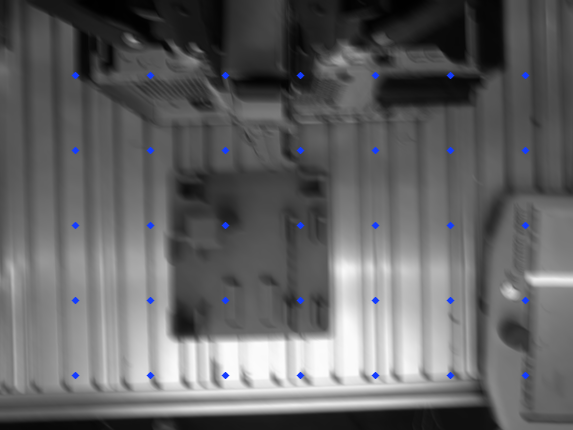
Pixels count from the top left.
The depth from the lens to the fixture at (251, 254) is 18.1 inches.
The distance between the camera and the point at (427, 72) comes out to 12.0 inches.
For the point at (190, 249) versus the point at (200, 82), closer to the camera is the point at (200, 82).
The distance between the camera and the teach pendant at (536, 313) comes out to 17.1 inches.
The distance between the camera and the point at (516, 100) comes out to 18.6 inches.
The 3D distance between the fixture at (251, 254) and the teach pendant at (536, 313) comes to 14.3 inches.
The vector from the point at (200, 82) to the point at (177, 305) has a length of 10.9 inches.
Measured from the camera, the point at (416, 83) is 12.6 inches away.
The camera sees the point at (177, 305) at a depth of 17.8 inches.
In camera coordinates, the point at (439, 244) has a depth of 18.5 inches.
